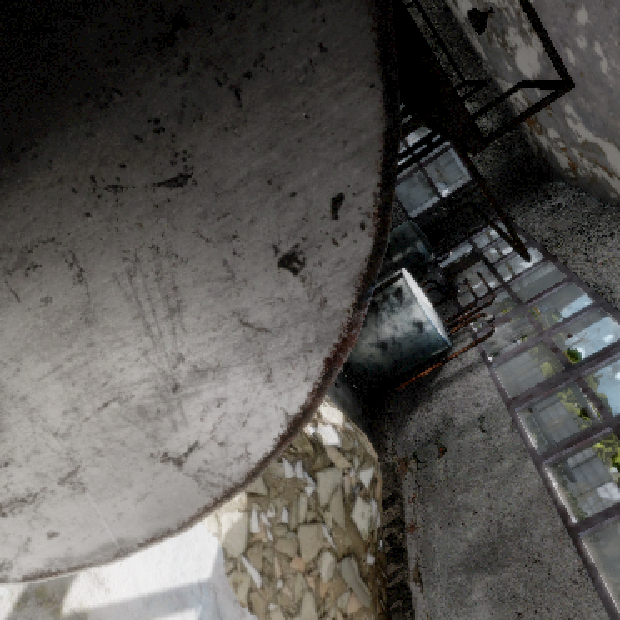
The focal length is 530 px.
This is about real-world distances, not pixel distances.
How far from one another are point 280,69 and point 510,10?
441 inches

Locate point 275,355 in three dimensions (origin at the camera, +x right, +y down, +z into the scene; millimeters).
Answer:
(-113, 149, 1836)

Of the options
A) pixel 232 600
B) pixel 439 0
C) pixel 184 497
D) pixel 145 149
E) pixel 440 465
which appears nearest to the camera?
pixel 145 149

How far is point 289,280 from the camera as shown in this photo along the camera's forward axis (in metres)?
1.72

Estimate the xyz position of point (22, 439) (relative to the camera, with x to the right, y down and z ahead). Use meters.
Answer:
(-1.05, 0.46, 2.04)

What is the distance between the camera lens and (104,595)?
159 inches

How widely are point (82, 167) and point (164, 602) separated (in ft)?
12.9

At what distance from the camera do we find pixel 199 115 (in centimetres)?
153

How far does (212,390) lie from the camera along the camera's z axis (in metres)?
1.91

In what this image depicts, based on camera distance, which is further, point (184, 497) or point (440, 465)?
point (440, 465)

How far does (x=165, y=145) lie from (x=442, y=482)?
8222 millimetres

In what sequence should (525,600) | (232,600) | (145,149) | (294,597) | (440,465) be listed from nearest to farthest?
(145,149) → (232,600) → (294,597) → (525,600) → (440,465)

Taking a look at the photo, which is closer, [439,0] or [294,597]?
[294,597]

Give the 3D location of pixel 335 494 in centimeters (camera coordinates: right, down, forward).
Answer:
(33, 225, 678)

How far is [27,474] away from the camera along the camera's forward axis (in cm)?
210

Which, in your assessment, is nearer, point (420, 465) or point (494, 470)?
point (494, 470)

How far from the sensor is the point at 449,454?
29.9 ft

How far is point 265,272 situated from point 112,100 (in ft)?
2.22

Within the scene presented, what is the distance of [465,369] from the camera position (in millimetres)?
10687

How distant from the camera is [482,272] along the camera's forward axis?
13270 mm

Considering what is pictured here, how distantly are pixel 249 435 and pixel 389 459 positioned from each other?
8543 mm

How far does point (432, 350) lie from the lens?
1124cm

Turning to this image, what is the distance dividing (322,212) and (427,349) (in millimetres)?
9890
